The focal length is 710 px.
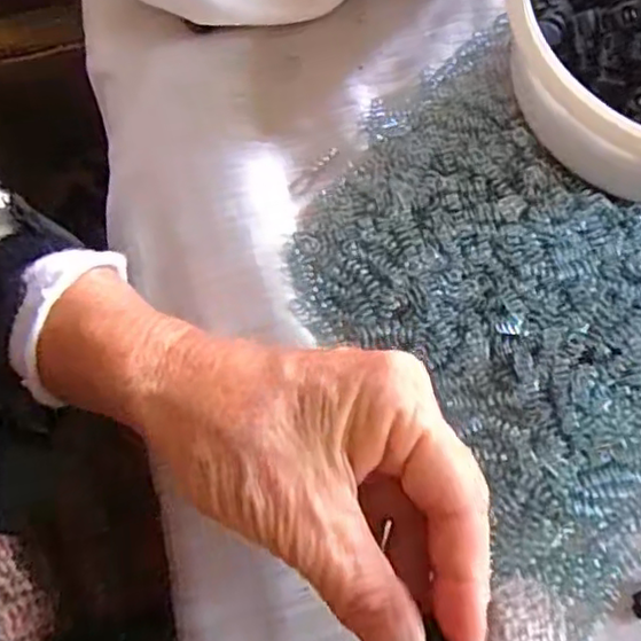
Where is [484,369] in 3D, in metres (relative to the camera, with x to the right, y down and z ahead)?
(0.070, 0.018, 0.307)

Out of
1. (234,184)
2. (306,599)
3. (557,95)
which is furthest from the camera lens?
(234,184)

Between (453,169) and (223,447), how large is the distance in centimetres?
17.0

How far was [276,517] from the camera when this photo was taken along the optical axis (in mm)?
220

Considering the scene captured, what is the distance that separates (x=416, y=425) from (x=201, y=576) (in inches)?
5.13

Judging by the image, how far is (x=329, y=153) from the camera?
0.342 meters

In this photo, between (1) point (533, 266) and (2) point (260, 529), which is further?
(1) point (533, 266)

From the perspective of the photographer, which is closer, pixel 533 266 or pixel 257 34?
pixel 533 266

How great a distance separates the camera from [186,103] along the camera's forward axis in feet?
1.124

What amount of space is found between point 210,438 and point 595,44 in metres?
0.228

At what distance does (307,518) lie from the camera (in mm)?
219

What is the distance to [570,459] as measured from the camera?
0.298 metres

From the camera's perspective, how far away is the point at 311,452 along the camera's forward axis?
219 millimetres

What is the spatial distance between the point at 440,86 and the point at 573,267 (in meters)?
0.117

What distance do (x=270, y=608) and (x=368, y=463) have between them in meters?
0.101

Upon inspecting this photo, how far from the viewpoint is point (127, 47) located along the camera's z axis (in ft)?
1.171

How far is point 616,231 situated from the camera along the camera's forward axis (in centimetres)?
30.2

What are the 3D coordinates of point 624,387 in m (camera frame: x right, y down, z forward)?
(0.124, 0.025, 0.294)

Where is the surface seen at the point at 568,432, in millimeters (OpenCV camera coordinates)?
(101, 42, 298)

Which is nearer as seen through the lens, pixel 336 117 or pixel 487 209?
pixel 487 209

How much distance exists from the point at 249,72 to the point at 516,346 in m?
0.187

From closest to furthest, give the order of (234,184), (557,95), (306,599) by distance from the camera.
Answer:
1. (557,95)
2. (306,599)
3. (234,184)

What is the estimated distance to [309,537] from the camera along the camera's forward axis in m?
0.220
